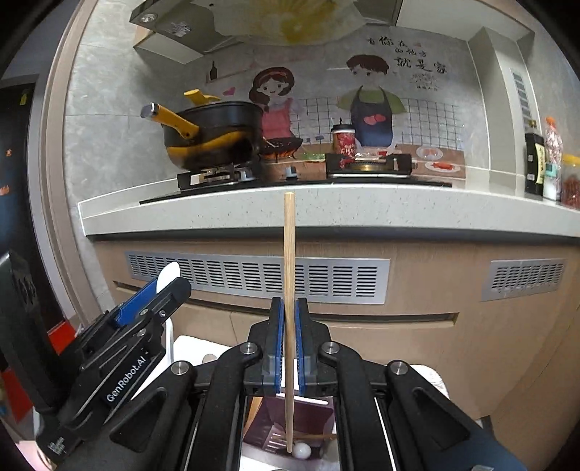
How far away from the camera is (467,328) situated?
0.30 m

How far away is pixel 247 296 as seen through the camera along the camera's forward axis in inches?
15.53

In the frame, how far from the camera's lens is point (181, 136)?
474 millimetres

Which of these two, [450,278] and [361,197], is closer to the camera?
[361,197]

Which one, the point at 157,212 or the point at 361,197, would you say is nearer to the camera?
the point at 361,197

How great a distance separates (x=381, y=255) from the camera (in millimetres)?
308

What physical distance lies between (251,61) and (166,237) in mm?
848

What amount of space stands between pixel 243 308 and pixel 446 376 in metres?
0.49

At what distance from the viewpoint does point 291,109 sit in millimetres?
764

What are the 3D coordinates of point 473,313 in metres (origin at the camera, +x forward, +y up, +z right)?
(0.291, -0.125, 0.340)

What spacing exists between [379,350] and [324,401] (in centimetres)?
19.1

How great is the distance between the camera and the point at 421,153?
2.272 feet

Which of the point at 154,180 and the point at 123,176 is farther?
the point at 154,180

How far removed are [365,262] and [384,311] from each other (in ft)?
0.32

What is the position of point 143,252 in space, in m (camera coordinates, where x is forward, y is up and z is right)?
(0.439, -0.015, -0.338)

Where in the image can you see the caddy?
(290, 428)

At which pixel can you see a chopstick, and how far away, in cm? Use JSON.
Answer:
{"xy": [289, 290], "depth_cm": 12.3}

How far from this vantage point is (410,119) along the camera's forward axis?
2.156 ft

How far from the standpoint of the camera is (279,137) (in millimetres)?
818
